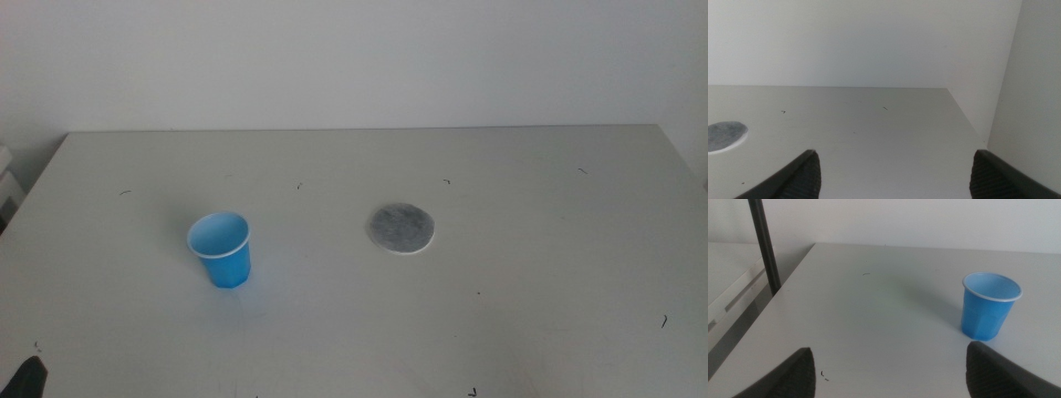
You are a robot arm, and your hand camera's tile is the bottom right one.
<question>to point at the dark upright pole seen at 765,246 how must the gripper move in left right and up down
(1) right: 201 millimeters, then up: 4 millimeters (2) left: 201 millimeters, then up: 4 millimeters</question>
<answer>2</answer>
<question>What about the cup seen at 989,307, within 500 millimeters of the jaw tips?
(1) Yes (2) No</question>
<answer>1</answer>
<question>Can you tell how far the dark upright pole seen at 765,246 is from the camera?
(1) 420 millimeters (2) 661 millimeters (3) 1040 millimeters</question>
<answer>1</answer>
